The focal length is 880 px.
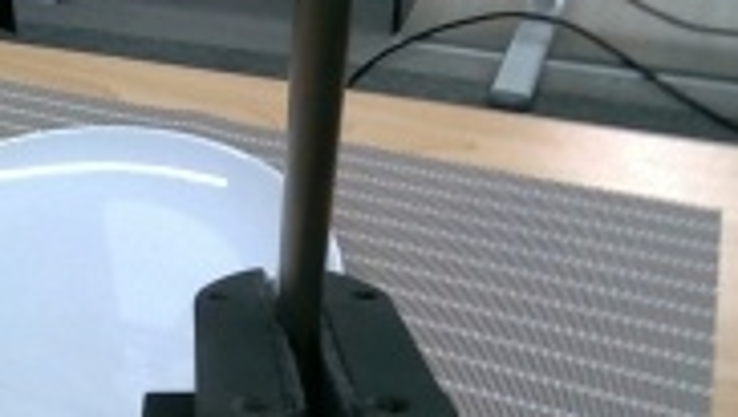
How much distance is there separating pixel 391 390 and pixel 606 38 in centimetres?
186.7

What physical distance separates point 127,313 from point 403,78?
4.778ft

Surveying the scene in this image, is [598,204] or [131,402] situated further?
[598,204]

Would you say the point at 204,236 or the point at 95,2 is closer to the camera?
the point at 204,236

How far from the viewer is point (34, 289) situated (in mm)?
315

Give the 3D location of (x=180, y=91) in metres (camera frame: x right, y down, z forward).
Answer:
(-0.095, -0.059, 0.441)

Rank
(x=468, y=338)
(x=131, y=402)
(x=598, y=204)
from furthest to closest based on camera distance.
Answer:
1. (x=598, y=204)
2. (x=468, y=338)
3. (x=131, y=402)

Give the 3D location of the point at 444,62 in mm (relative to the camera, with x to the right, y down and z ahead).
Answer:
(134, -277, 1784)

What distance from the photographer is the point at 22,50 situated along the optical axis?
0.474m

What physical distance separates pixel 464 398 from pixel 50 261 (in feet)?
0.535

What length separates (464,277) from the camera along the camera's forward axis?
1.115 ft

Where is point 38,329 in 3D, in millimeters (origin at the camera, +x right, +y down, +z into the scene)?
(-118, 43, 299)

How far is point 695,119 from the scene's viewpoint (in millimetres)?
1652

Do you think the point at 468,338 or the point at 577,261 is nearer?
the point at 468,338

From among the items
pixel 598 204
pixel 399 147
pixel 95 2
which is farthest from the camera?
pixel 95 2

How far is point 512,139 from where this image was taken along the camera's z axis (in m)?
0.417

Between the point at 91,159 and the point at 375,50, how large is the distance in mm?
1501

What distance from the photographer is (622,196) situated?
1.260 ft

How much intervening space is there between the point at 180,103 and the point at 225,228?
0.362ft

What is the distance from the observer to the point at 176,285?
0.321m

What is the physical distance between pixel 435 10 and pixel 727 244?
162.1 cm

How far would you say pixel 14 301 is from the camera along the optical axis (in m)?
0.310

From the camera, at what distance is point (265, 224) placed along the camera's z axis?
34.4cm
